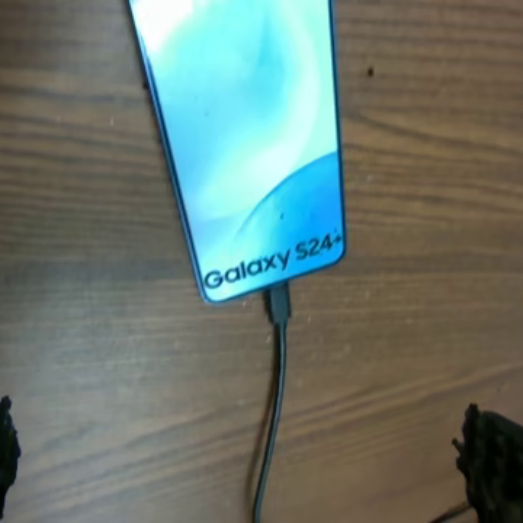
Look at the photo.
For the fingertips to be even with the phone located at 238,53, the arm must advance 121 millimetres.
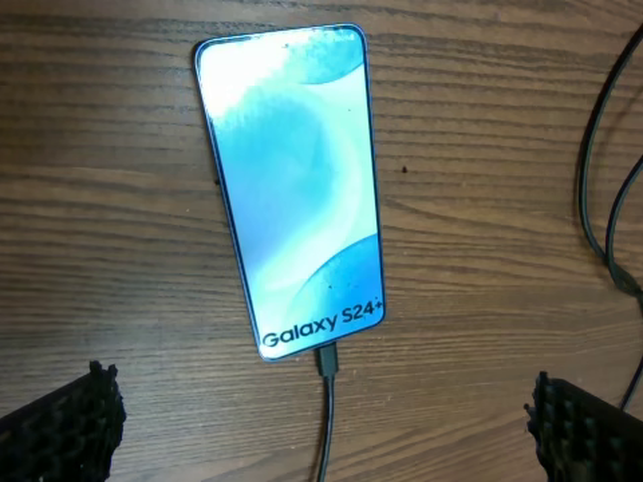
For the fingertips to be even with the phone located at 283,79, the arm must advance 127 millimetres.
